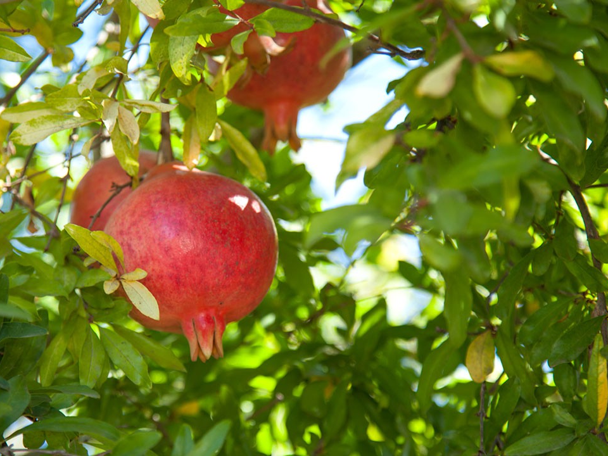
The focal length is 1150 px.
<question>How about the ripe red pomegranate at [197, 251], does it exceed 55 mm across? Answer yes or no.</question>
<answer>Yes.</answer>
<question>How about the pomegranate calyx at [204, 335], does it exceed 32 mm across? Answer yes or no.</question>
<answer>No.</answer>
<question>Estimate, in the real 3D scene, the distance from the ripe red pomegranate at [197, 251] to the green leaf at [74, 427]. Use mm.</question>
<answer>104 mm.</answer>
